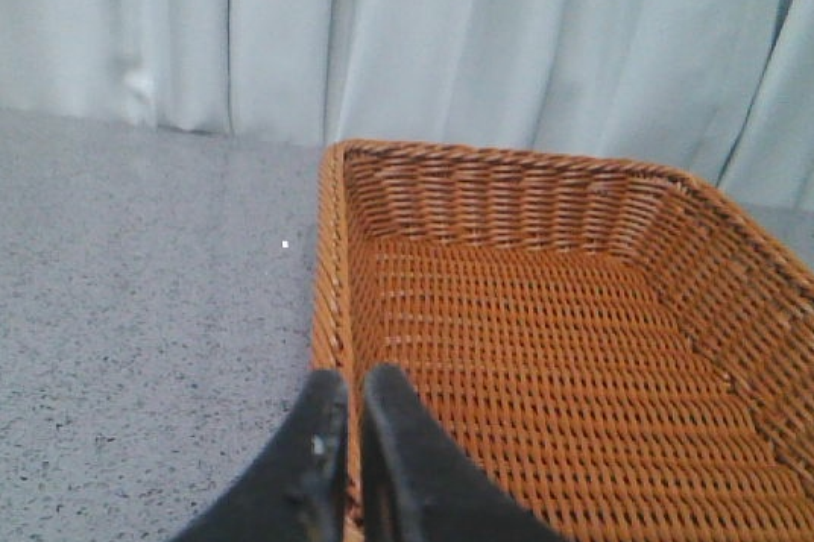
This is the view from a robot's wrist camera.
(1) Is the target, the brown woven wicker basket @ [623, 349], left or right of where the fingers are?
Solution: right
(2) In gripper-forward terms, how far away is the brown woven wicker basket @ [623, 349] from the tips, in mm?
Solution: 246
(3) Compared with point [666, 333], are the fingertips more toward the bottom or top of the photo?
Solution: bottom
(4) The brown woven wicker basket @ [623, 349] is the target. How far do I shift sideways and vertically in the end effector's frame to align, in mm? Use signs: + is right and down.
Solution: (143, 115)
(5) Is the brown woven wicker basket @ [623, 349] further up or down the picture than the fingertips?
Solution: up
